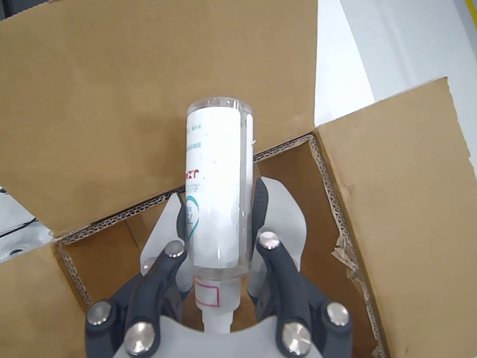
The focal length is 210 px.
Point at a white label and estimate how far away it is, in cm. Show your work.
Pixel: (216, 160)
Opposite edges: (212, 268), (213, 107)
Apparent size = sqrt((213 - 212)^2 + (268 - 107)^2) = 161 px
Real size ≈ 7.8 cm
Depth = focal length * real size / apparent size = 210 * 7.8 / 161 = 10.2 cm
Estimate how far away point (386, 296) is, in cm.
20.0
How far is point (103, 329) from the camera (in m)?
0.063
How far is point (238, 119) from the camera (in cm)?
10.6
